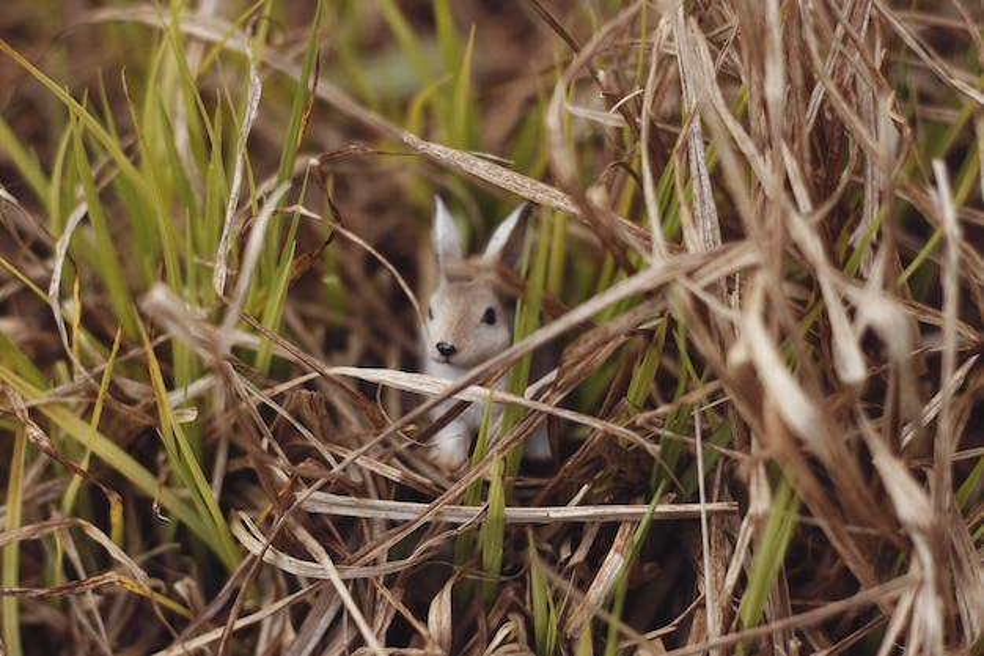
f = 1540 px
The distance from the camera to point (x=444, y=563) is 0.393 meters.
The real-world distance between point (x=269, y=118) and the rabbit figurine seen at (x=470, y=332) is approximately 0.138 meters.
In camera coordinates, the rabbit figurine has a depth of 0.405 meters.
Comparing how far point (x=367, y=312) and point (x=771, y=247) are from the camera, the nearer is point (x=771, y=247).
